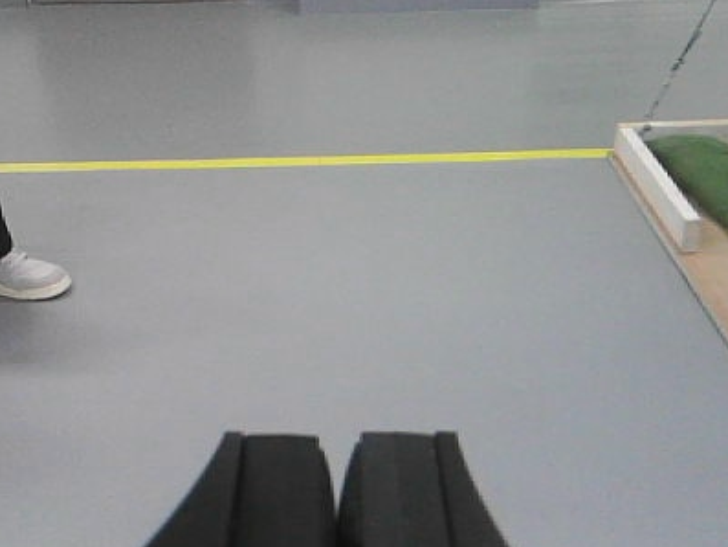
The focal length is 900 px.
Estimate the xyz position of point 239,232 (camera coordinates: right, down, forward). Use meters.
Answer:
(-0.283, -0.094, 2.058)

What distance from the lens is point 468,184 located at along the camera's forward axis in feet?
7.375

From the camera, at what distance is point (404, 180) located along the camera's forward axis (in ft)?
7.443

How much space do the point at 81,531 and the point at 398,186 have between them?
121.6 centimetres

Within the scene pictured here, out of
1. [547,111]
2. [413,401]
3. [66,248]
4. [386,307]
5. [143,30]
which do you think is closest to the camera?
[413,401]

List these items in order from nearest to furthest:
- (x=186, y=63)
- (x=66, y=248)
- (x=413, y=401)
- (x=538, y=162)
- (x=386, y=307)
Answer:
(x=413, y=401) < (x=386, y=307) < (x=66, y=248) < (x=538, y=162) < (x=186, y=63)

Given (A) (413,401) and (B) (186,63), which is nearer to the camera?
(A) (413,401)

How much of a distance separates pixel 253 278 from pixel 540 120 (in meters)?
1.105

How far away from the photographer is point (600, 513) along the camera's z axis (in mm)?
1312

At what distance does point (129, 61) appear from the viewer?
10.355ft

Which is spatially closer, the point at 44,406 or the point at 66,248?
the point at 44,406

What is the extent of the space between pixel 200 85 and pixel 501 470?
192.8 centimetres

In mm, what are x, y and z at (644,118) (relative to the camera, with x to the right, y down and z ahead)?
(788, -436, 2586)

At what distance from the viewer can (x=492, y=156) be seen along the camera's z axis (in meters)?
2.380

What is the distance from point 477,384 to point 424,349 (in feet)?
0.438

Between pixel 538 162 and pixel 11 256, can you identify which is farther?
pixel 538 162

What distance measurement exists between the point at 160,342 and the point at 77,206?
65.3 cm

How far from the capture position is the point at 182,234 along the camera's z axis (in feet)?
6.778

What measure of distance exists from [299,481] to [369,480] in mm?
11

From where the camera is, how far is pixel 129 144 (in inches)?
99.49

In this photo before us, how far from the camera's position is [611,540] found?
1270mm

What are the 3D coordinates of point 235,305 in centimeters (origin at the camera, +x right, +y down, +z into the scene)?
(-25.5, 6.4, 180.3)

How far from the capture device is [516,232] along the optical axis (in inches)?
79.74
